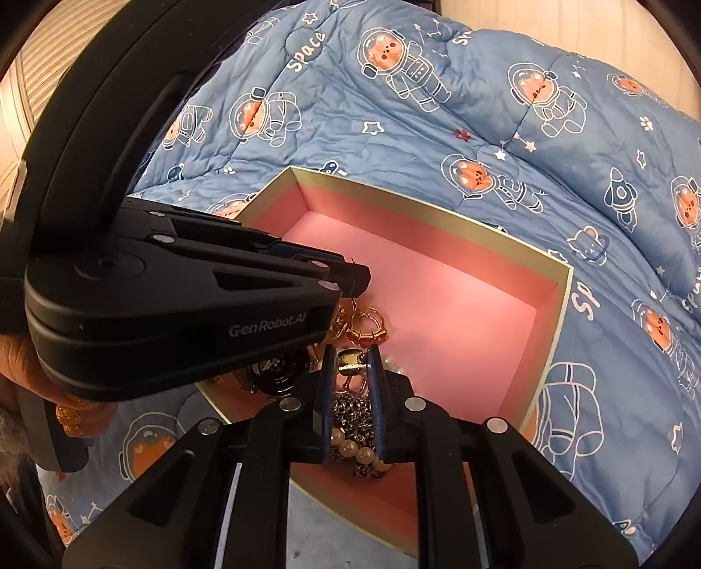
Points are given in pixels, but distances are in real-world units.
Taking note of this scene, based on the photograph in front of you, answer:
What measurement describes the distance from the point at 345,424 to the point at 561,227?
26.9 cm

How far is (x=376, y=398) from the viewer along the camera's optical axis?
8.8 cm

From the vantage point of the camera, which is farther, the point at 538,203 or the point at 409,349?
the point at 538,203

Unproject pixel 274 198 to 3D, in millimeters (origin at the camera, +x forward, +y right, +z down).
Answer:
(189, -56, -62)

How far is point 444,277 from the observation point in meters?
0.167

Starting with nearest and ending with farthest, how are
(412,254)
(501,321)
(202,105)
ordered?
(501,321), (412,254), (202,105)

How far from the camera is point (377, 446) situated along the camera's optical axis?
0.231 ft

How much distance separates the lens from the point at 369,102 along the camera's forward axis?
0.290 meters

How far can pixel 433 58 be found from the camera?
0.229 m

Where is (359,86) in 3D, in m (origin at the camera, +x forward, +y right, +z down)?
(0.279, 0.013, -0.251)

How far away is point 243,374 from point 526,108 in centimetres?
36.3

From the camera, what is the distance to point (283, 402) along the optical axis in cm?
8.0

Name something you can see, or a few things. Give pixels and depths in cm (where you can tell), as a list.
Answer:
- silver chain (351, 412)
- box (565, 280): 10.2 cm

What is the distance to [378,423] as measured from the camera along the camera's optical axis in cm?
7.6

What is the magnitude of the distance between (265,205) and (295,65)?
0.241m

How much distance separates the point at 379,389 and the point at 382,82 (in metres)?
0.338

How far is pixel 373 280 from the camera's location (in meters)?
0.177

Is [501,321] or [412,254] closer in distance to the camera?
[501,321]
